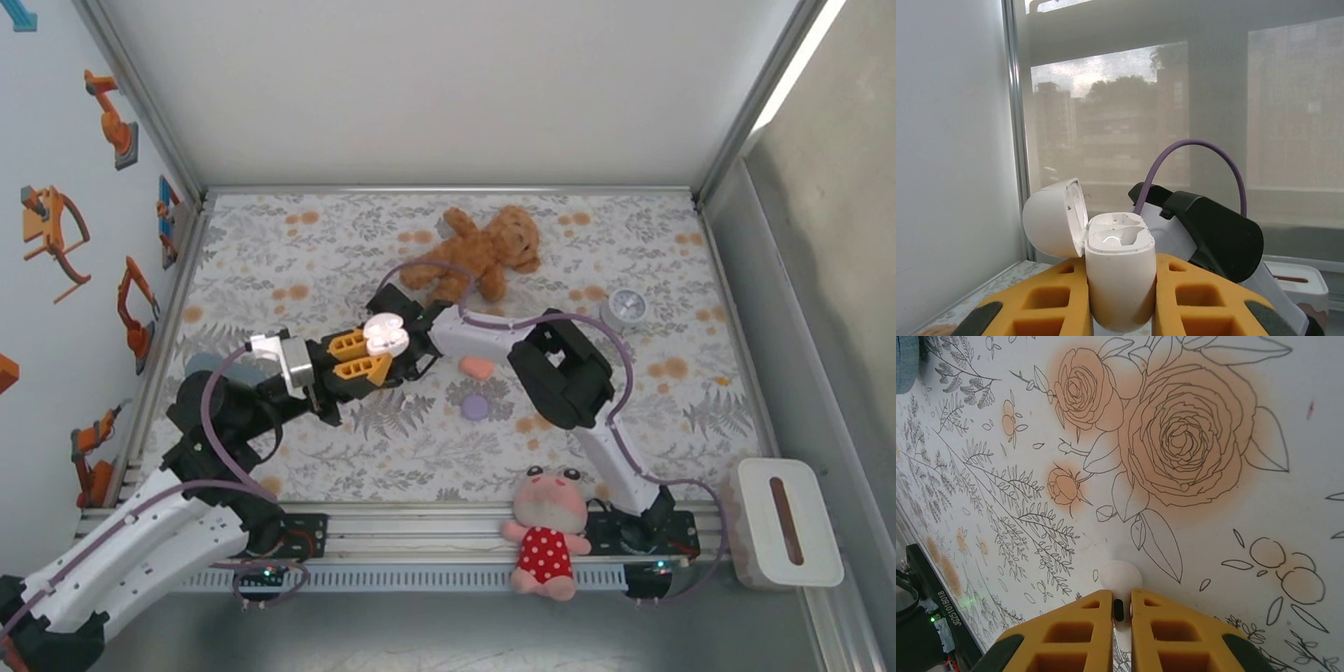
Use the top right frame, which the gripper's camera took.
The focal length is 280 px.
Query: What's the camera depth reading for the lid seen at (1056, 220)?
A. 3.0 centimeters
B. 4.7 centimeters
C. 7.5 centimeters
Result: C. 7.5 centimeters
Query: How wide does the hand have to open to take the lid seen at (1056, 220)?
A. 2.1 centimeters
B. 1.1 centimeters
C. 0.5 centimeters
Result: A. 2.1 centimeters
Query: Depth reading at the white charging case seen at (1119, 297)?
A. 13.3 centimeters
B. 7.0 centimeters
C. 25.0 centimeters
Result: B. 7.0 centimeters
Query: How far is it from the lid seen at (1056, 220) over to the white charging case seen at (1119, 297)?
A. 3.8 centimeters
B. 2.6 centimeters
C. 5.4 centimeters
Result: B. 2.6 centimeters
